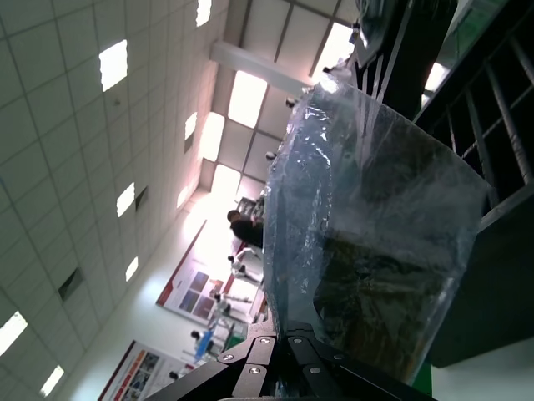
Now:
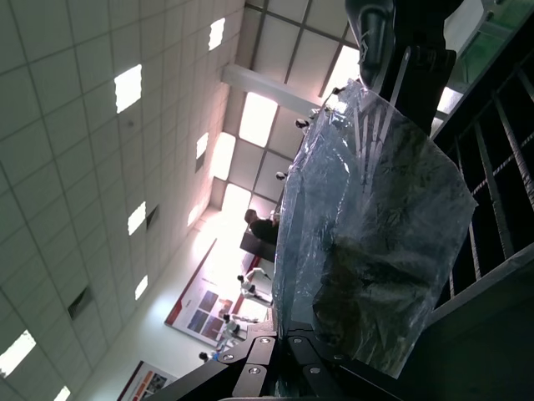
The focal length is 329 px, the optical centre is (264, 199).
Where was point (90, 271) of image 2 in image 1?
[80, 252]
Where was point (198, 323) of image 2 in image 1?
[189, 303]
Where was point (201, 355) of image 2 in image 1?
[193, 334]
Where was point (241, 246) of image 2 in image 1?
[231, 228]
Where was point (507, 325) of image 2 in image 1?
[492, 272]
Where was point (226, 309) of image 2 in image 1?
[217, 289]
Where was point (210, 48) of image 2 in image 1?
[198, 24]
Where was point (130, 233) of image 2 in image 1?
[119, 215]
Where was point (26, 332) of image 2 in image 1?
[17, 313]
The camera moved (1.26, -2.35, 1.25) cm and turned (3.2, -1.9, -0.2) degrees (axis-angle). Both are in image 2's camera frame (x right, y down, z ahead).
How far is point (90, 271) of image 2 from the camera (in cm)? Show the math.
In image 1: (80, 252)
Lens distortion: small
Corrected for the turn = (80, 252) rotated by (-3.2, 1.9, 0.2) degrees = (92, 269)
Shift in x = 92 - 90 = 2 px, too small to triangulate
Depth by eye ≈ 544.3 cm
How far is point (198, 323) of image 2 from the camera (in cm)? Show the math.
In image 1: (189, 303)
Lens distortion: small
Corrected for the turn = (189, 303) rotated by (-3.2, 1.9, 0.2) degrees = (199, 323)
Shift in x = 199 - 198 = 1 px, too small to triangulate
Depth by eye ≈ 800.0 cm
